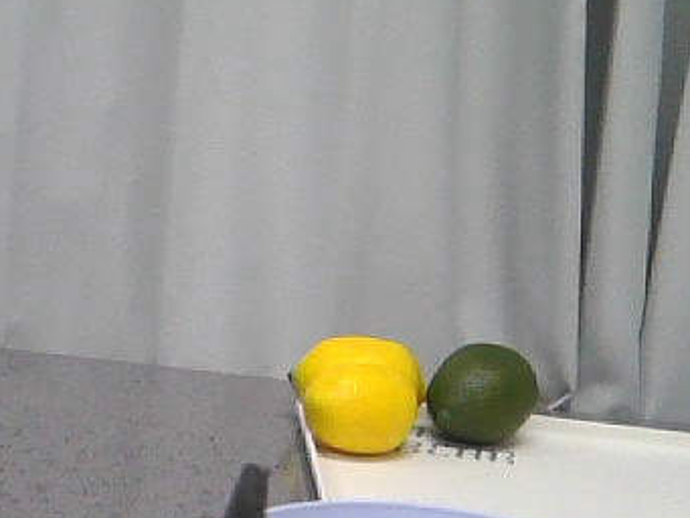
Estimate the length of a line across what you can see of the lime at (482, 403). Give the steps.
Physical span ≈ 6.8 cm
Opposite edges: (482, 342), (482, 444)
Span in the image = 444 − 342 = 102 px
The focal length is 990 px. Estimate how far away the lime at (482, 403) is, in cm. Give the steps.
Distance = focal length × physical span / span in the image = 990 × 6.8 / 102 = 66.0 cm
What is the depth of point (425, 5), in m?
0.734
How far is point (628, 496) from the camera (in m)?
0.600
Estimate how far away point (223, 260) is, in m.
0.781
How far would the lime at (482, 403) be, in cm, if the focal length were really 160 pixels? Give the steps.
Distance = focal length × physical span / span in the image = 160 × 6.8 / 102 = 10.7 cm
